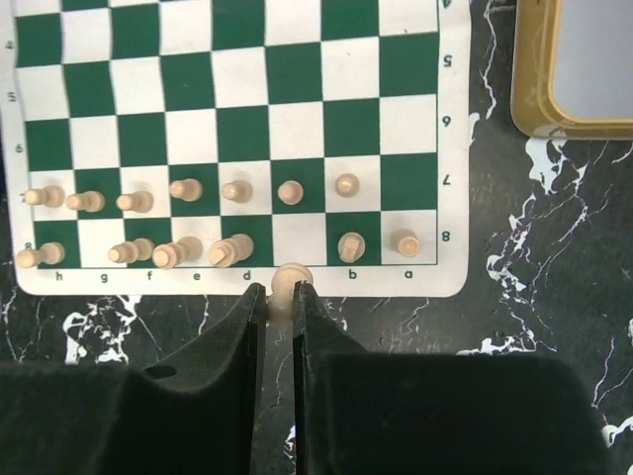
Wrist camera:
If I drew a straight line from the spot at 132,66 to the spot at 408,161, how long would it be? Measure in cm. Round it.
Around 20 cm.
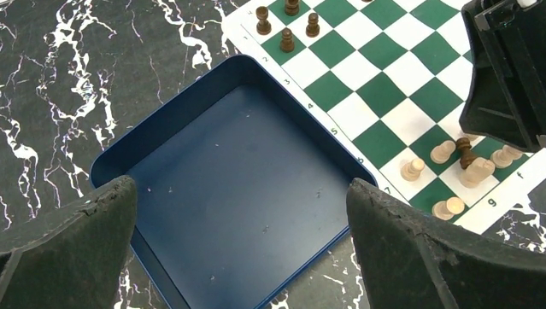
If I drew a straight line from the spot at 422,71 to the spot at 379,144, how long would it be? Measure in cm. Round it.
Around 9 cm.
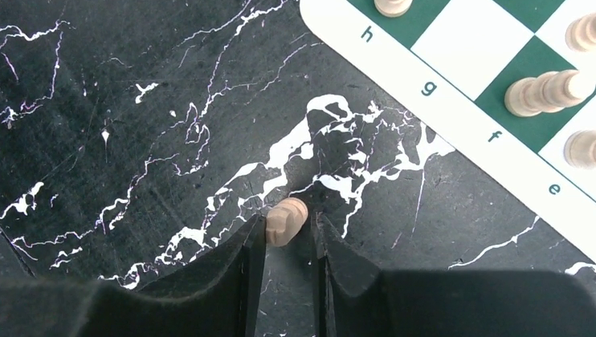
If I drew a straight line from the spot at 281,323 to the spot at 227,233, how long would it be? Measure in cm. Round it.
Around 6 cm.
